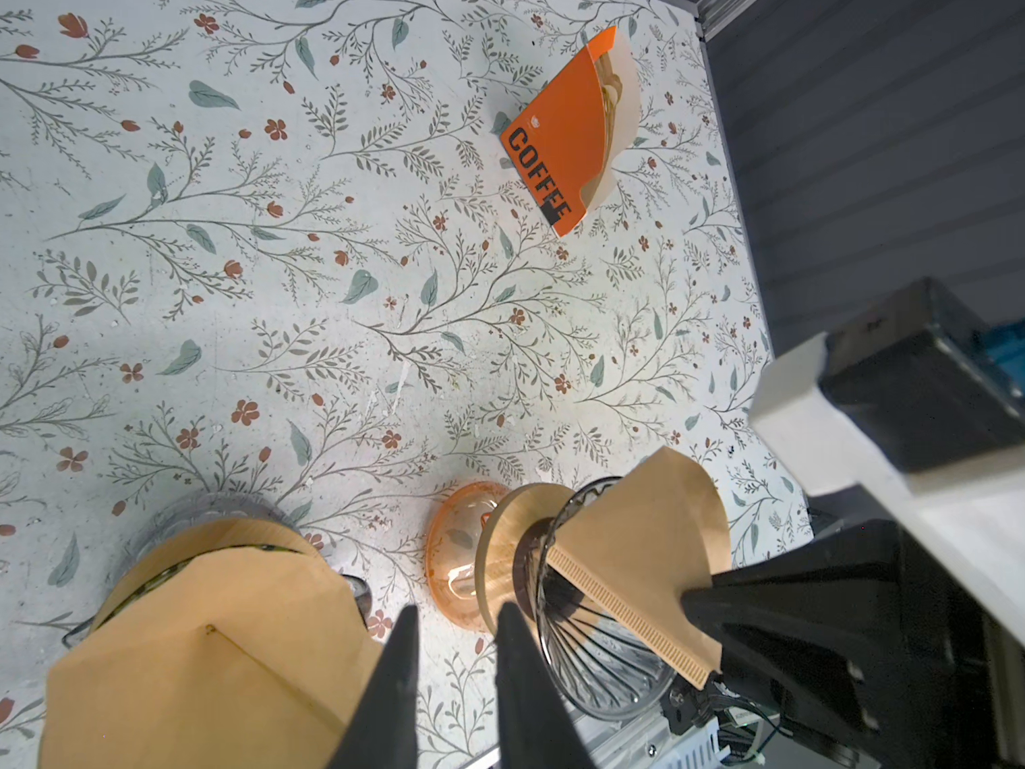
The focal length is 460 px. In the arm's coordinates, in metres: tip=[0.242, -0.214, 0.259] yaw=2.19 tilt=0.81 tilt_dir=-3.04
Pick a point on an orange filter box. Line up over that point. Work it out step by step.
Orange filter box: pixel (562, 141)
Spot straight below the gripper: (316, 547)
Gap right in the image ≈ 0.203 m
Gap up in the image ≈ 0.301 m
Image right, in the arm's axes = (cos(yaw), sin(yaw)) = (cos(2.19), sin(2.19)) = (-0.580, 0.814)
Image up, in the arm's axes = (-sin(yaw), cos(yaw)) = (-0.814, -0.580)
Move = gap right × image right + gap up × image up = 0.203 × (-0.580, 0.814) + 0.301 × (-0.814, -0.580) = (-0.363, -0.009) m
Goal = tip + move = (0.242, -0.214) + (-0.363, -0.009) = (-0.121, -0.223) m
Length of the move = √((-0.363)² + (-0.009)²) = 0.363 m
Lined up before the move (within 0.02 m)? 0.363 ≥ 0.02, so no
